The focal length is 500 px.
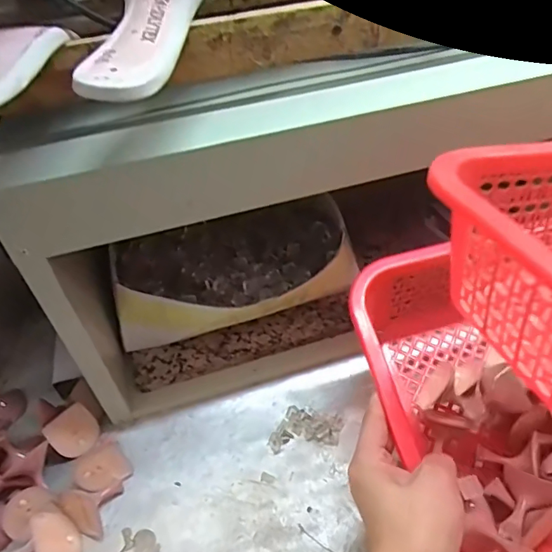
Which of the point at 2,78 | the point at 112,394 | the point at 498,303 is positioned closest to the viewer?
the point at 498,303

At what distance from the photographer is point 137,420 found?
514 millimetres

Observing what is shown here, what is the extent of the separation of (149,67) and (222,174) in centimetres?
10.7

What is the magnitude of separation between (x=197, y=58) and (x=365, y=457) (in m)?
0.32

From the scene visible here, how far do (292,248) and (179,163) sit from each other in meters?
0.23

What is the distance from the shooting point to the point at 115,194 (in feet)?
1.25

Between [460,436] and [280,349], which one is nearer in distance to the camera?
[460,436]

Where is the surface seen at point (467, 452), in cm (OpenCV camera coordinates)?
(17.3, 15.9, 42.9)

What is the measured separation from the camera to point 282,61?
40.8 cm

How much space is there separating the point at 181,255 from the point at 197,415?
186 millimetres

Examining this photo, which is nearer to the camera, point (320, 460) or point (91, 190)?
point (91, 190)

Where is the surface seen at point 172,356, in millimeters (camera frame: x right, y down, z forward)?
(-114, 90, 550)

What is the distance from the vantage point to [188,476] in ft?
1.53

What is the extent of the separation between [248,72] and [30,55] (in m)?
0.15

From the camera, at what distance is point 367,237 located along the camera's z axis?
717mm

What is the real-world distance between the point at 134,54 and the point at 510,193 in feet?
0.84

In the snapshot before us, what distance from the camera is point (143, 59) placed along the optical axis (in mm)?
328

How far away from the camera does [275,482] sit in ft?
1.48

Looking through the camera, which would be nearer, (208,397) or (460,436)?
(460,436)

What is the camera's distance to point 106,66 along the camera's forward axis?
31.4 cm

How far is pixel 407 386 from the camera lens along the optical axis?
0.47 metres

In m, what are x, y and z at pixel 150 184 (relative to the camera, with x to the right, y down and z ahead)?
(-0.097, -0.070, 0.396)

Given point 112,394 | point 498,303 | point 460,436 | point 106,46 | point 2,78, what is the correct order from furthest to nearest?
point 112,394 → point 460,436 → point 106,46 → point 2,78 → point 498,303
